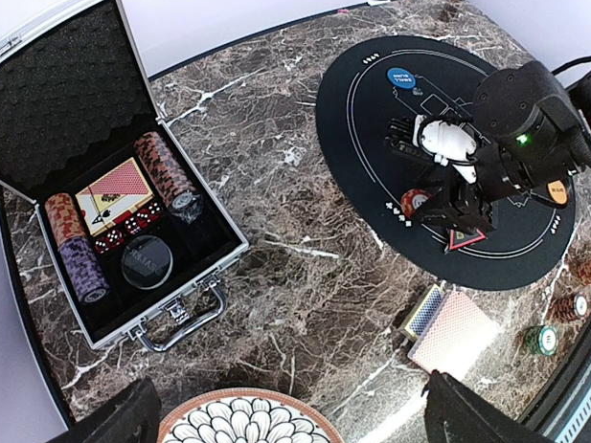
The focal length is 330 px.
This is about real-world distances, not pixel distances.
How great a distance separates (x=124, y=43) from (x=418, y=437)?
50.9 cm

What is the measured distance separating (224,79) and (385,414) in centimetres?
49.7

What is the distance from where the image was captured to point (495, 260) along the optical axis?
0.382m

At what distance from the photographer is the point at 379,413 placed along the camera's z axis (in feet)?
1.007

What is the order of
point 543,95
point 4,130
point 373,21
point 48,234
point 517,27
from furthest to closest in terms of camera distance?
1. point 517,27
2. point 373,21
3. point 48,234
4. point 4,130
5. point 543,95

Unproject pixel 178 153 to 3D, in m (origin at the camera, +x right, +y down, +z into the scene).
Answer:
(-0.139, -0.082, 0.371)

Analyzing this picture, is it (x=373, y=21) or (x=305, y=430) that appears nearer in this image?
(x=305, y=430)

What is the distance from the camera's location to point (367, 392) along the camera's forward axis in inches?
12.43

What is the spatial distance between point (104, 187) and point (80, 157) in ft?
0.167

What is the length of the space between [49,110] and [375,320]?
1.350 ft

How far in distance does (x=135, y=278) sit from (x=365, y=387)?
277 millimetres

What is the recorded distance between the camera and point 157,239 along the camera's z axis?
34.5 centimetres

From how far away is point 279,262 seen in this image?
36.3 cm

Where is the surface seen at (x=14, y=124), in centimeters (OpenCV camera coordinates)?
(-27.3, -9.6, 22.9)

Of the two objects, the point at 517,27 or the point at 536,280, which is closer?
the point at 536,280

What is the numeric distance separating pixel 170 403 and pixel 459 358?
0.311m

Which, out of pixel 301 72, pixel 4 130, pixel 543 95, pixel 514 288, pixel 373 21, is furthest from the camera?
pixel 373 21

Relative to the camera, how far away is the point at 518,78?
183mm

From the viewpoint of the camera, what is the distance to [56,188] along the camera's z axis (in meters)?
0.334

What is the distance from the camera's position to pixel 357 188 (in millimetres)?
404

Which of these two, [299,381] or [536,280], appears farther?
[536,280]

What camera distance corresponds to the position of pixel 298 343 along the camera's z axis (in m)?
0.332

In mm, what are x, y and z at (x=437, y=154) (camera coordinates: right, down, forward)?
(137, -64, 293)
